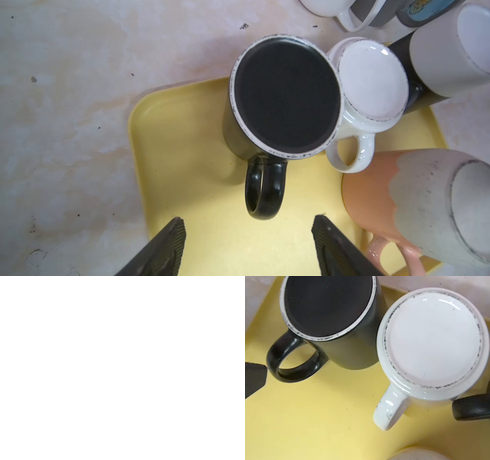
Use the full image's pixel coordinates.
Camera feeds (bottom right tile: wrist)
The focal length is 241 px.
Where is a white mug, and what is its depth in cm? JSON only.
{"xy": [433, 335], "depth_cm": 17.7}
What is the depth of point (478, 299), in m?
0.265
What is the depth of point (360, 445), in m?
0.241
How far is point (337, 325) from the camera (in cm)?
17.7
